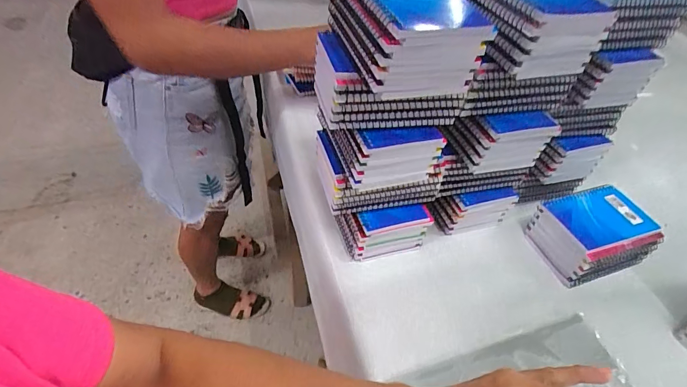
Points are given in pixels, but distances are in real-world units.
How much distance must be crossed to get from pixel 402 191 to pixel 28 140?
70.61 inches

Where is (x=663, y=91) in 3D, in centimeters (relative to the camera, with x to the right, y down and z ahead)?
(60.3, -19.2, 71.6)

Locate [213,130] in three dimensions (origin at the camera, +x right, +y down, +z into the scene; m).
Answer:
(-0.242, -0.117, 0.722)

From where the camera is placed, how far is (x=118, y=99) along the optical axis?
2.123 ft

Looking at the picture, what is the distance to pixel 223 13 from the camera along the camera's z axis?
0.65 meters

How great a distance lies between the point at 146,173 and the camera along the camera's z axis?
0.76 metres

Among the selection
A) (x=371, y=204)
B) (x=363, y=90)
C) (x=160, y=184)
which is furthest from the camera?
(x=160, y=184)

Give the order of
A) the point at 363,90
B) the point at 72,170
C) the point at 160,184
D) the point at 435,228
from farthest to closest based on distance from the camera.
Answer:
the point at 72,170 > the point at 160,184 > the point at 435,228 > the point at 363,90

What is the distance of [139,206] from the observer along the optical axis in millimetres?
1344

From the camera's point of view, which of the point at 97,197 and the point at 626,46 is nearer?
the point at 626,46

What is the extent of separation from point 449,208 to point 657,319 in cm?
26.9

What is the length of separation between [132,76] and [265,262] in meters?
0.79

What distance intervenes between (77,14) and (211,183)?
339 millimetres

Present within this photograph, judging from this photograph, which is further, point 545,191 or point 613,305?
point 545,191

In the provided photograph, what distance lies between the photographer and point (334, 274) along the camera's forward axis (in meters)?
0.46

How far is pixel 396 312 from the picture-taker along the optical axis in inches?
16.88

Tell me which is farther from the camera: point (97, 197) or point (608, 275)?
point (97, 197)

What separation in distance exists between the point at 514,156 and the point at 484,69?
111mm

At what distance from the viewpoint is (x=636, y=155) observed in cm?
63.4

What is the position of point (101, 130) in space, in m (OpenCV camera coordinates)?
(-0.987, -0.256, 1.593)

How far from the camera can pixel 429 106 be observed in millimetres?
363

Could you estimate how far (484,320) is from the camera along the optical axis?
426 mm

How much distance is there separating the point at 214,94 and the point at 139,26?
0.23m
